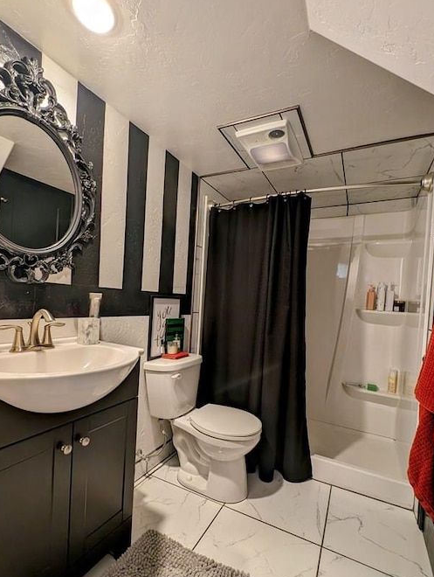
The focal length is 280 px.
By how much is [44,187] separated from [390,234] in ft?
8.02

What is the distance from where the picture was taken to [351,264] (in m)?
2.48

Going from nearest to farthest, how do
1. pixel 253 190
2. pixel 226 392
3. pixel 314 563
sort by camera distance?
pixel 314 563
pixel 226 392
pixel 253 190

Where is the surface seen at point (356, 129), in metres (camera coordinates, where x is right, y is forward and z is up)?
(0.72, 1.49, 0.80)

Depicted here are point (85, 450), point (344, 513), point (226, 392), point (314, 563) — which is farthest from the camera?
point (226, 392)

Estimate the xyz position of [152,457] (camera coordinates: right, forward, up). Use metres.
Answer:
(-0.42, 1.72, -1.11)

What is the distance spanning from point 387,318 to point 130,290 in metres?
2.07

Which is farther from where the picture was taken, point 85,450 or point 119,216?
point 119,216

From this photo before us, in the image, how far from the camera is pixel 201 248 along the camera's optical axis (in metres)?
2.20

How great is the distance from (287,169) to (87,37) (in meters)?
1.26

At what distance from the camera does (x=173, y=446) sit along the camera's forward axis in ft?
6.28

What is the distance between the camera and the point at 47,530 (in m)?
0.82

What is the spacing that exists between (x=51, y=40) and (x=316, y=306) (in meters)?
2.40

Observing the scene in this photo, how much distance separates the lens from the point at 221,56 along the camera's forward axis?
1160mm

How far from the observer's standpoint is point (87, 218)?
53.5 inches

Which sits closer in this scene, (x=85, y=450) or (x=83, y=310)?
(x=85, y=450)

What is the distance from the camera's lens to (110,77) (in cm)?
131

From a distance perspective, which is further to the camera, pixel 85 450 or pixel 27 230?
pixel 27 230

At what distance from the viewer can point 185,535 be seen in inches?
48.2

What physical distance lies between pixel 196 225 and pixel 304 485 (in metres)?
1.92

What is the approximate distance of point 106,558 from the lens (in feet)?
3.55

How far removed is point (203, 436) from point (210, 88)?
5.59ft

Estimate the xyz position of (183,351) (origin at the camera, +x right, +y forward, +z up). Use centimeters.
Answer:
(-24, 201, -47)
